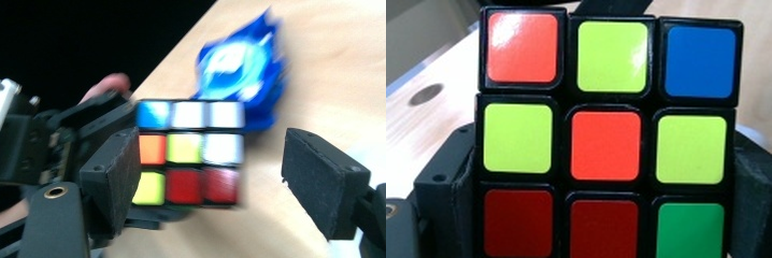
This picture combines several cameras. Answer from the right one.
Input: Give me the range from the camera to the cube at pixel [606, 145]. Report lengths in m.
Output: 0.079 meters
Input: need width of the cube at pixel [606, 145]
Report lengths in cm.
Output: 1.6 centimeters
